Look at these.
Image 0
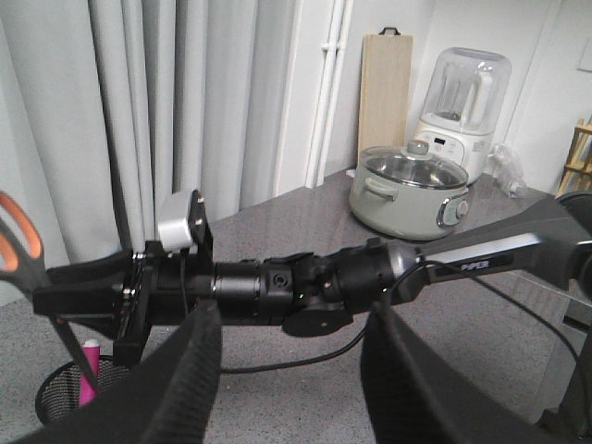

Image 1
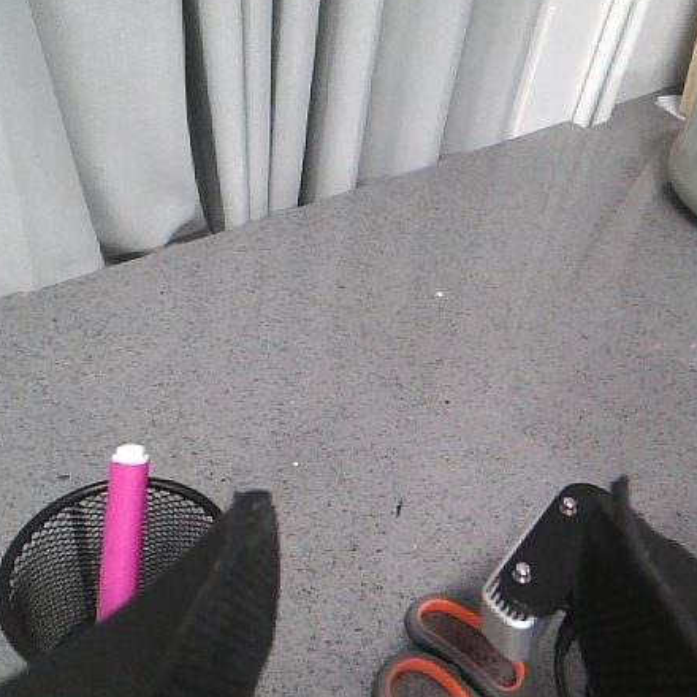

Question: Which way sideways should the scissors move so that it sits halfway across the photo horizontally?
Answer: left

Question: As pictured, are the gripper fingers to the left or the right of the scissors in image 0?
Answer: right

